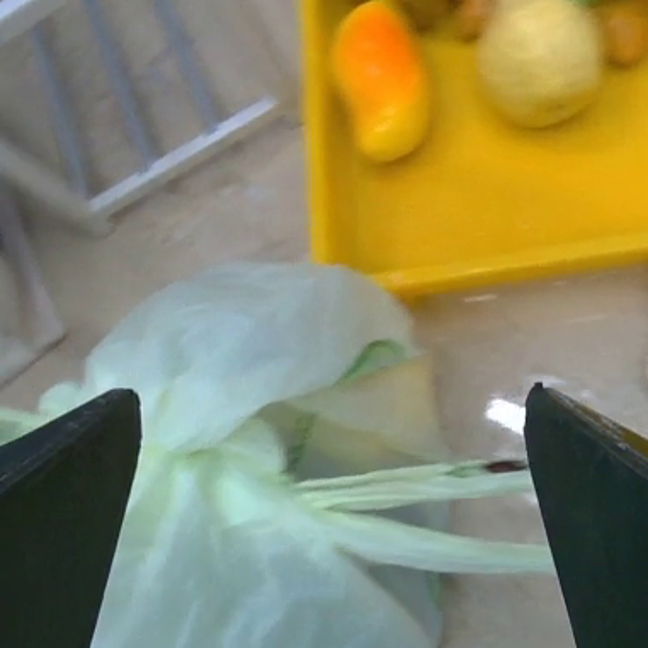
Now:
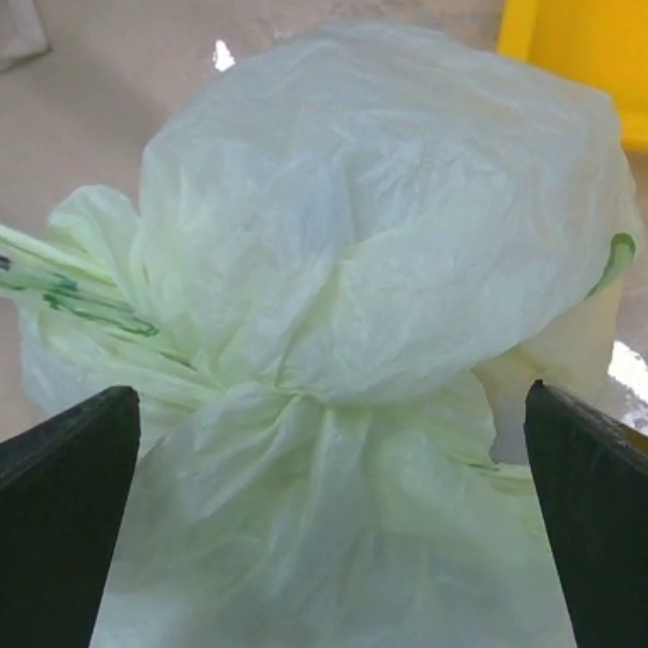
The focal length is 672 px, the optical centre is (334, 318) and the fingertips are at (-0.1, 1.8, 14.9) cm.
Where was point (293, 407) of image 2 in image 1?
[154, 460]
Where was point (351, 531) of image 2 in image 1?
[201, 533]
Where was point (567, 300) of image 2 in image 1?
[310, 381]
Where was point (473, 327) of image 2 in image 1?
[239, 397]
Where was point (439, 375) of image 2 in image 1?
[228, 426]
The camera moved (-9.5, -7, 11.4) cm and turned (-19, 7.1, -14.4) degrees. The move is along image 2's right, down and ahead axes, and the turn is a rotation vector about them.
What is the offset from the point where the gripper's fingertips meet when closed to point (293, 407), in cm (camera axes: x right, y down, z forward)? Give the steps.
In image 1: (154, 460)
Lens distortion: small
Without the rotation = (154, 460) rotated by (19, -7.1, 14.4) degrees = (59, 176)
Parallax in x = 59 − 293 = -234 px
Pixels from centre = 59 − 334 = -275 px
Depth = (focal length × move right − pixels from centre × move ahead) ÷ parallax = (672 × (-9.5) − (-275) × 11.4) ÷ (-234) = (-6384 − (-3135)) ÷ (-234) = -3249 ÷ (-234) = 13.9 cm
Right of the camera = (x − centre x) × depth ÷ focal length = (293 − 334) × 13.9 ÷ 672 = -0.8 cm
Down from the camera = (y − centre y) × depth ÷ focal length = (407 − 318) × 13.9 ÷ 672 = 1.8 cm
From the fingertips = (right, down, depth) − fingertips = (-0.8, 1.8, 13.9) − (-0.1, 1.8, 14.9) = (-0.7, 0.0, -1.0) cm
Between the fingers? yes
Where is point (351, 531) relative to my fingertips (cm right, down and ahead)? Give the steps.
In image 1: (201, 533)
Lens distortion: small
Without the rotation = (201, 533) rotated by (19, -7.1, 14.4) degrees = (97, 259)
Parallax in y = 259 − 531 = -272 px
Pixels from centre = 259 − 318 = -59 px
Depth = (focal length × move down − pixels from centre × move ahead) ÷ parallax = (672 × (-7) − (-59) × 11.4) ÷ (-272) = (-4704 − (-672.6)) ÷ (-272) = -4031.4 ÷ (-272) = 14.8 cm
Right of the camera = (x − centre x) × depth ÷ focal length = (351 − 334) × 14.8 ÷ 672 = 0.4 cm
Down from the camera = (y − centre y) × depth ÷ focal length = (531 − 318) × 14.8 ÷ 672 = 4.7 cm
From the fingertips = (right, down, depth) − fingertips = (0.4, 4.7, 14.8) − (-0.1, 1.8, 14.9) = (0.5, 2.9, -0.1) cm
Between the fingers? maybe
